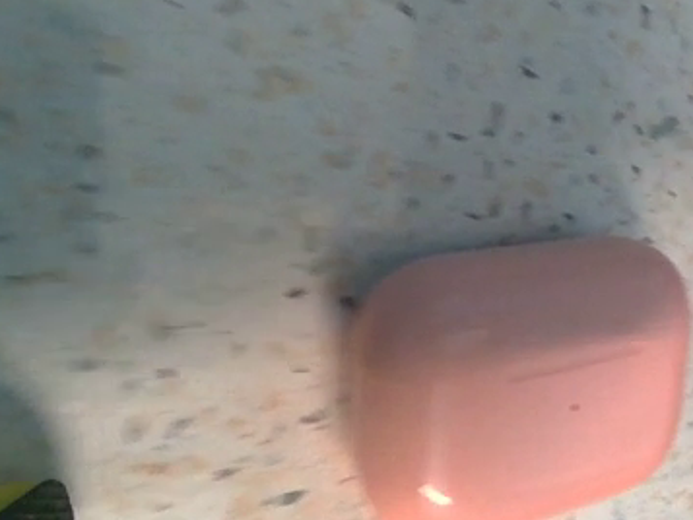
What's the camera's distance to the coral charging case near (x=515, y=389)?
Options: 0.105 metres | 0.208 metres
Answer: 0.105 metres
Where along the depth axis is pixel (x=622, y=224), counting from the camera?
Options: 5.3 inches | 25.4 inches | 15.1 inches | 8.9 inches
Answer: 5.3 inches
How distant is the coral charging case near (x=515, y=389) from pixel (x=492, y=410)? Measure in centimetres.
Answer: 0.4 centimetres
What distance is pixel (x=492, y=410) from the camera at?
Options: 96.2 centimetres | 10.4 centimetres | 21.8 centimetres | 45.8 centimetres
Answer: 10.4 centimetres
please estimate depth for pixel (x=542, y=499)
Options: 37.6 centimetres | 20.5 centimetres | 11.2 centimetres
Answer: 11.2 centimetres
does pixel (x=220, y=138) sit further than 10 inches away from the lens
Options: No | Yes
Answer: No
